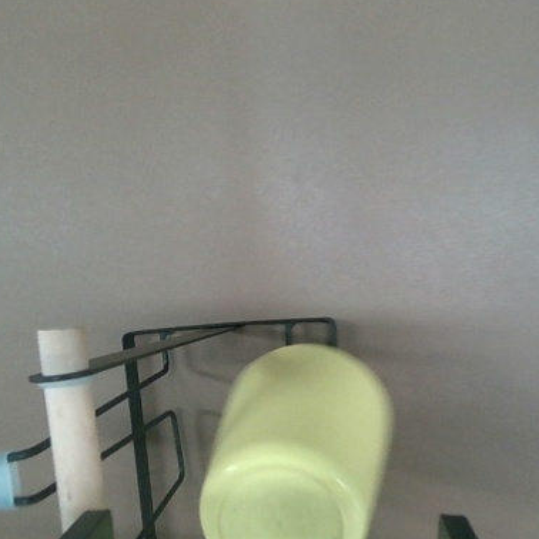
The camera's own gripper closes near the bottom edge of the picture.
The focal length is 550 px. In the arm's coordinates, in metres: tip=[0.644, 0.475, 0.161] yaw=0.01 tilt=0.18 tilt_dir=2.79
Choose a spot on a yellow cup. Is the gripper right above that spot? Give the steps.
Yellow cup: pixel (291, 468)
Where the gripper would land: (293, 504)
Offset right in the image ≈ -0.001 m
Offset up in the image ≈ 0.012 m
Image right, in the arm's axes = (cos(yaw), sin(yaw)) = (cos(0.01), sin(0.01)) = (1.000, 0.010)
Image up, in the arm's axes = (-sin(yaw), cos(yaw)) = (-0.010, 1.000)
Move = offset right × image right + offset up × image up = -0.001 × (1.000, 0.010) + 0.012 × (-0.010, 1.000) = (-0.001, 0.012) m
New position = tip + move = (0.644, 0.475) + (-0.001, 0.012) = (0.643, 0.487) m
Length of the move = √((-0.001)² + 0.012²) = 0.012 m
Lined up (within 0.02 m)? 0.012 < 0.02, so yes
